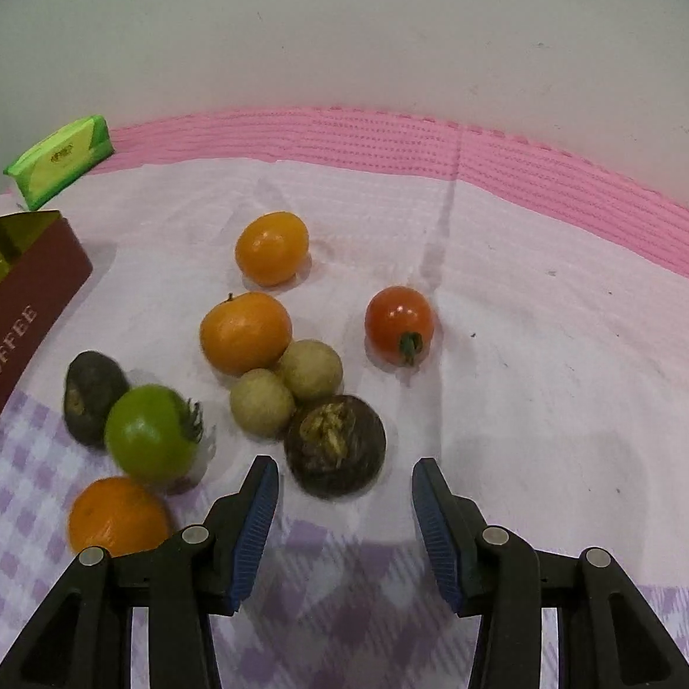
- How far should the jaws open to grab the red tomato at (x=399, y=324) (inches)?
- About 1.1 inches.
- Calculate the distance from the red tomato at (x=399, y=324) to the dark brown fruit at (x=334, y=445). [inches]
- About 2.1 inches.
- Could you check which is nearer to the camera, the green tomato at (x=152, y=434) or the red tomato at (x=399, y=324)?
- The green tomato.
